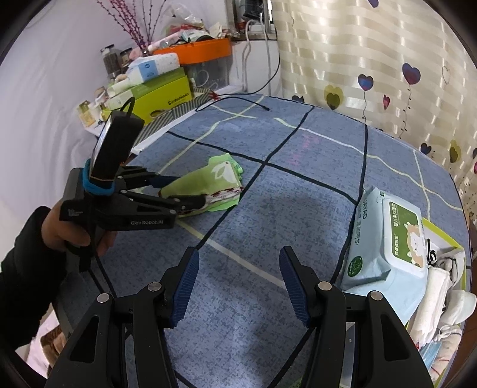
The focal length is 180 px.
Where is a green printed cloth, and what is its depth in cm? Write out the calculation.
Pixel: (217, 179)
Endpoints: (194, 171), (219, 210)
Span in pixels = sqrt((219 - 194)^2 + (210 - 171)^2) = 46 px
Physical span ≈ 6.4 cm
Distance from the camera = focal length * physical span / span in pixels = 180 * 6.4 / 46 = 25.0 cm
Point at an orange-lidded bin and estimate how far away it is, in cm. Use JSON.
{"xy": [207, 50], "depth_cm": 44.2}
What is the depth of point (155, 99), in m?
0.443
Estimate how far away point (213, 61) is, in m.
0.525
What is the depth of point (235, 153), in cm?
32.7
